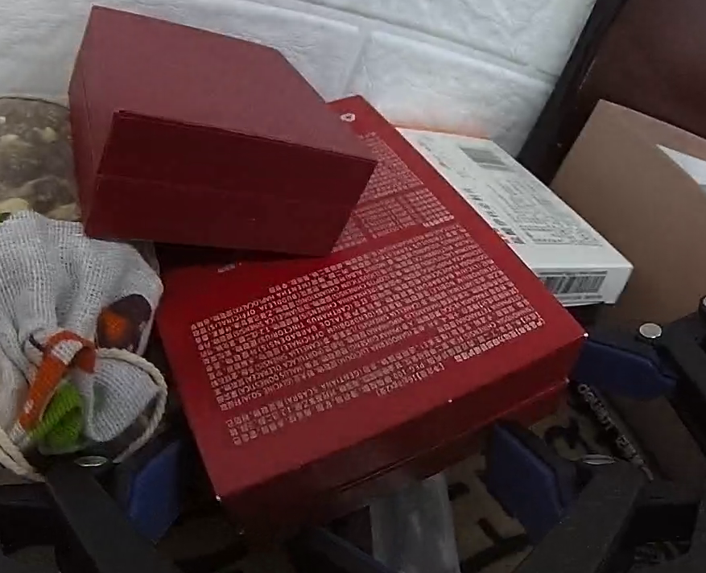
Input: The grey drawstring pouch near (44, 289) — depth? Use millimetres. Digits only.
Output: 114
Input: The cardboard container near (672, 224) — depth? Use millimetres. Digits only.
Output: 251
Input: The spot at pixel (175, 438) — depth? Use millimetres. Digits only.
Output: 130
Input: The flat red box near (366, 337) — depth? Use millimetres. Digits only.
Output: 149
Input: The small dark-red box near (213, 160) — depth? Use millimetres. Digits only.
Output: 132
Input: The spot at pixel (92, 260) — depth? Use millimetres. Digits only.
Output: 123
